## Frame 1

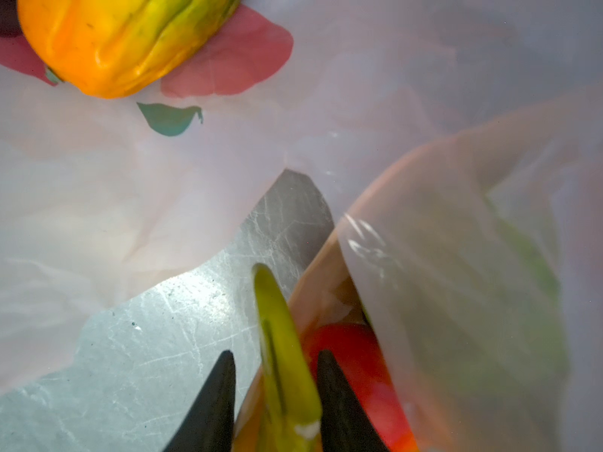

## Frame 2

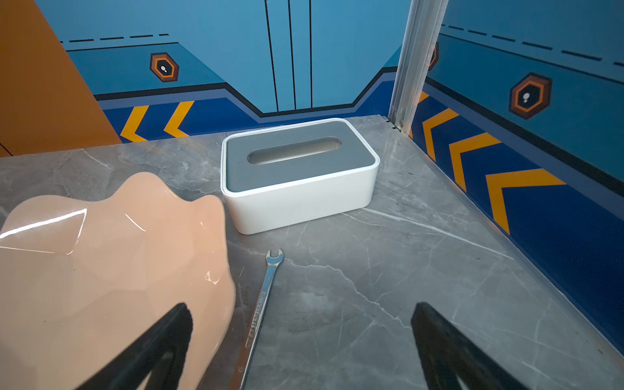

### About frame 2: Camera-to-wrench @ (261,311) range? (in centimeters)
around 19.4 cm

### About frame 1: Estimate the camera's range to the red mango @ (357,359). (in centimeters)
around 11.8 cm

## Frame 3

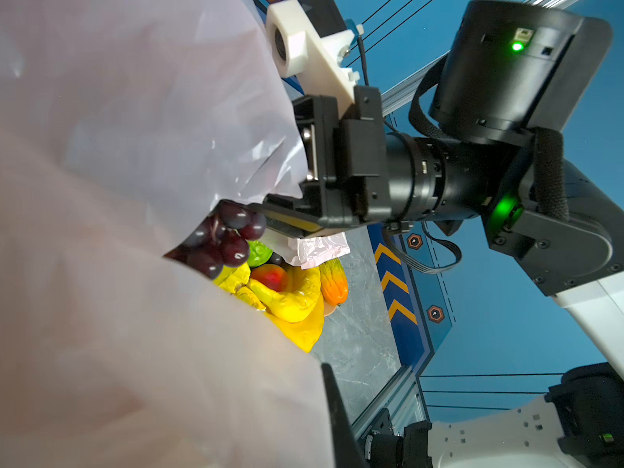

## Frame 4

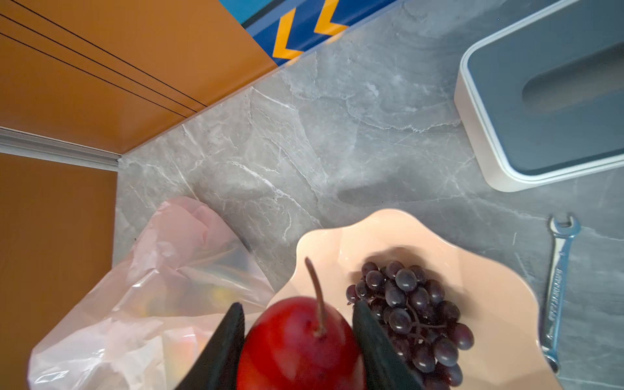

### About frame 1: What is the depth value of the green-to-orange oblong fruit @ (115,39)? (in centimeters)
around 6.8 cm

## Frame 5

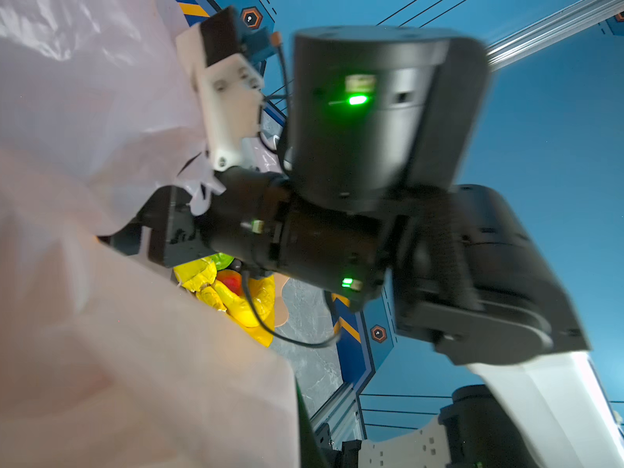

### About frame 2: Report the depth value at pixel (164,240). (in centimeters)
around 22.4 cm

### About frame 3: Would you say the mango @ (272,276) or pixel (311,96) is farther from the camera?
the mango @ (272,276)

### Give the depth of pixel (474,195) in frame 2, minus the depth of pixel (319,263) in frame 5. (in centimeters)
20.5 cm

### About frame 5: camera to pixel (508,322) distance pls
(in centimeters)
around 11.1 cm

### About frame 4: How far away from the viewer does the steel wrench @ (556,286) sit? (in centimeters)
around 19.2 cm

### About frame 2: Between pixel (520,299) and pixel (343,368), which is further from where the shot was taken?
pixel (520,299)

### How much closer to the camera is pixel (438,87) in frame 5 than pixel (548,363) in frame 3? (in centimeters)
50.3 cm

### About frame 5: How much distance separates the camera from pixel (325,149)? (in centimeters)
around 9.7 cm

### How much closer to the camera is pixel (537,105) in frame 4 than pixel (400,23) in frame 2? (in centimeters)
22.8 cm

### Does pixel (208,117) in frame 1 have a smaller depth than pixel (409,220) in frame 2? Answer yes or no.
yes

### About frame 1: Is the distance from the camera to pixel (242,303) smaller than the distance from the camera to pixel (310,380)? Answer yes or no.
no

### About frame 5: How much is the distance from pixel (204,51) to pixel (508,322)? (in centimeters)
around 18.1 cm

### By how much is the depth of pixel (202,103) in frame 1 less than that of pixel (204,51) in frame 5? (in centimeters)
2.0 cm

